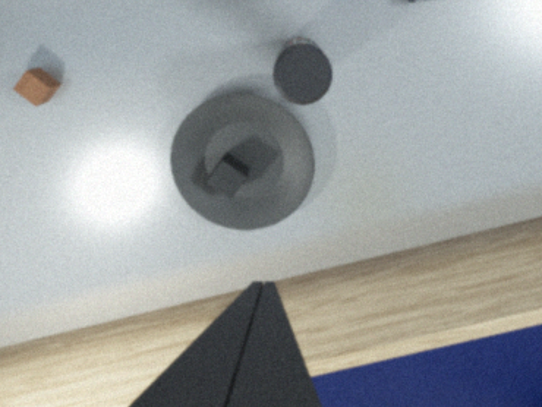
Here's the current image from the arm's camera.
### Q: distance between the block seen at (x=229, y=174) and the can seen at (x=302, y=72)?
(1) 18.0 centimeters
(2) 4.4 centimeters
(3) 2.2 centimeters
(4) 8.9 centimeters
1

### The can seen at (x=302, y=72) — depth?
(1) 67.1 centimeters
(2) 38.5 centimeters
2

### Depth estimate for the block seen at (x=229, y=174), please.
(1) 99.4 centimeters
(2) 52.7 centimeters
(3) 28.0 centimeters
2

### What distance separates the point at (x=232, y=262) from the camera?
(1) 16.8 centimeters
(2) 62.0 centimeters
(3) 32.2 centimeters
2

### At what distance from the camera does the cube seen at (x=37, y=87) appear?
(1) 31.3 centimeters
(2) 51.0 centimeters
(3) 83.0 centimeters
2

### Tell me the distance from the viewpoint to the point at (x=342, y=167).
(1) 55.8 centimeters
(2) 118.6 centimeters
1

